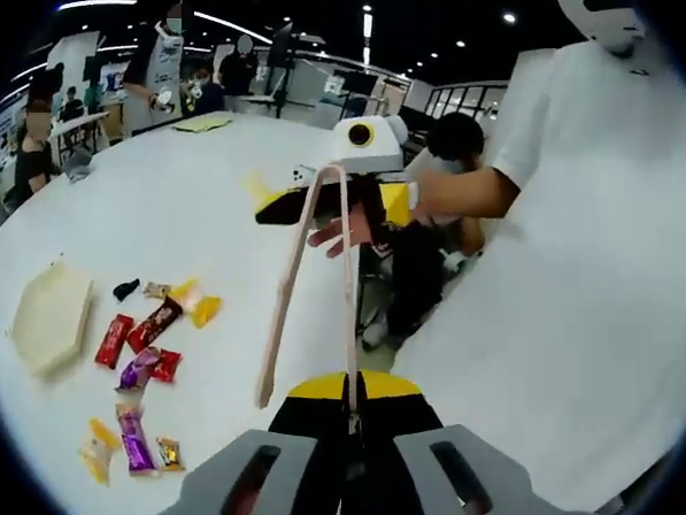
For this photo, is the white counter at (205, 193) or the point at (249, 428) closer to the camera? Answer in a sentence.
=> The white counter at (205, 193) and the point at (249, 428) differ in depth, and the closer of them is the point at (249, 428).
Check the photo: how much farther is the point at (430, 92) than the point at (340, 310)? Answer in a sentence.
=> The extra depth of the point at (430, 92) over the point at (340, 310) is 423.8 centimetres.
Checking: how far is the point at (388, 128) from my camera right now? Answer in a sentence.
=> The camera's distance to the point at (388, 128) comes out to 22.3 centimetres.
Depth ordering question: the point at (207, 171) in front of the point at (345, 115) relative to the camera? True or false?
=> True.
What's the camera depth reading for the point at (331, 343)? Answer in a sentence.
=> The depth of the point at (331, 343) is 32.3 centimetres.
